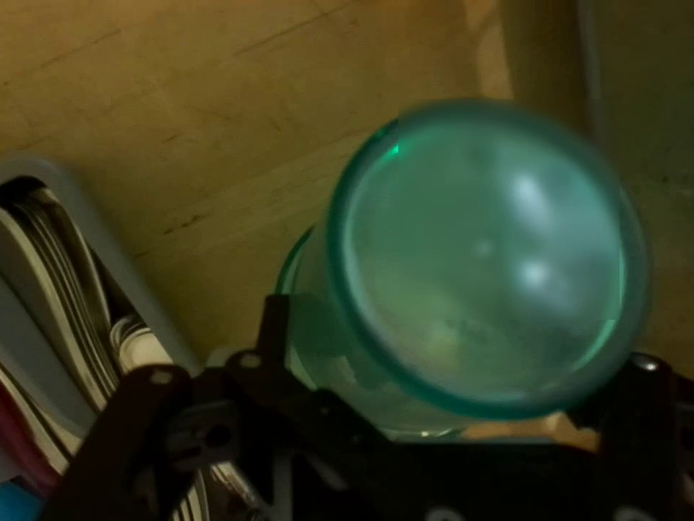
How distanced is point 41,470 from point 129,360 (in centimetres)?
9.1

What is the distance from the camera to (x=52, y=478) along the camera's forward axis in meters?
0.259

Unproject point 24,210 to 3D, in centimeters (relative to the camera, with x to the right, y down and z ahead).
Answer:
(-12.3, -1.9, 19.5)

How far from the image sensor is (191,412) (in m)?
0.108

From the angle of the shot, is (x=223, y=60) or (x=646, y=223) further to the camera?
(x=223, y=60)

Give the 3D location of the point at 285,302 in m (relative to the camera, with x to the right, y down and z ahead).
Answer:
(-0.017, 0.012, 0.150)

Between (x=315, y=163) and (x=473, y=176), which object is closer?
(x=473, y=176)

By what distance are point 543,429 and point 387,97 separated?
0.743 ft

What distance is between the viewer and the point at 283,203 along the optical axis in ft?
0.760

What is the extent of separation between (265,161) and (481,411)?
0.150 metres

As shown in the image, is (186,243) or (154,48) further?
(186,243)

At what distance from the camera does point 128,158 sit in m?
0.211

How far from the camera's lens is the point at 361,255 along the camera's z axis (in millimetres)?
107

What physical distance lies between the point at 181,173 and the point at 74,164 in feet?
0.138

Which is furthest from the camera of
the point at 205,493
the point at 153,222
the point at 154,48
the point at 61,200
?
the point at 205,493

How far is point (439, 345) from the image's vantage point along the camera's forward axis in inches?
4.13

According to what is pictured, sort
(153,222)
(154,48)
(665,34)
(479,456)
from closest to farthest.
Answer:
(479,456), (665,34), (154,48), (153,222)

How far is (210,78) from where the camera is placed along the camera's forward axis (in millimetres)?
202

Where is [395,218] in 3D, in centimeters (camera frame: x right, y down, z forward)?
(1.0, -0.9, 10.8)

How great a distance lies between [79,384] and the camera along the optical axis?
22.2cm

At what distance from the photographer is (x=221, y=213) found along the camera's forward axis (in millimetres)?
229
